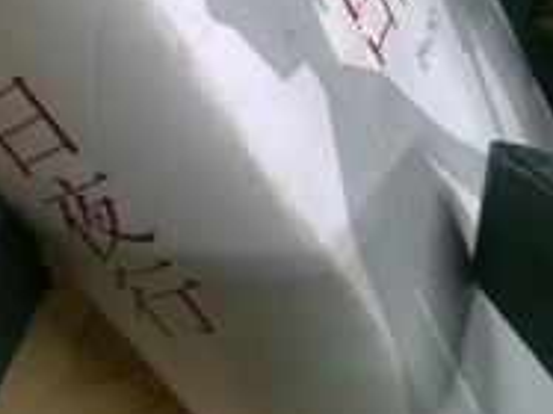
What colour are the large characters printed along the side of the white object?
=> The large characters are dark red.
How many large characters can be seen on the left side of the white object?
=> Three characters.
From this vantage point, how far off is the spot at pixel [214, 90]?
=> ~6.0 cm
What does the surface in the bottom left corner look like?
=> It is a tan or light brown surface, partly in shadow.
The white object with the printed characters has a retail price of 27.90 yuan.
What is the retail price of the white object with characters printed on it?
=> Its retail price is 27.90 yuan.
